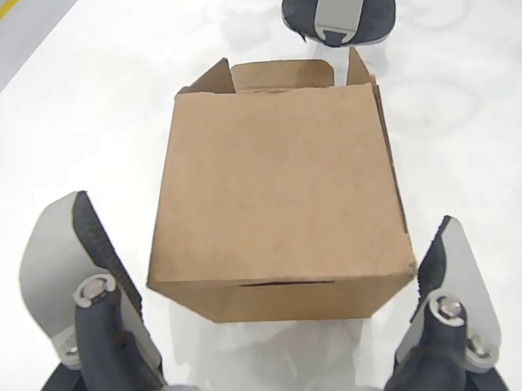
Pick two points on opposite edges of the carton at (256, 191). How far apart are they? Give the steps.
Actual size ≈ 8.1 cm
Endpoints: (158, 200), (396, 180)
Size in pixels = sqrt((396 - 158)^2 + (200 - 180)^2) = 239 px
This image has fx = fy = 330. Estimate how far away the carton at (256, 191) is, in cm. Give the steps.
Depth = focal length * actual size / size in pixels = 330 * 8.1 / 239 = 11.2 cm
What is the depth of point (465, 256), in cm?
10.0
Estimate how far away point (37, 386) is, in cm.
15.7
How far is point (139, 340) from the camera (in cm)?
7.8
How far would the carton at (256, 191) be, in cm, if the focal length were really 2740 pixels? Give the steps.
Depth = focal length * actual size / size in pixels = 2740 * 8.1 / 239 = 92.9 cm
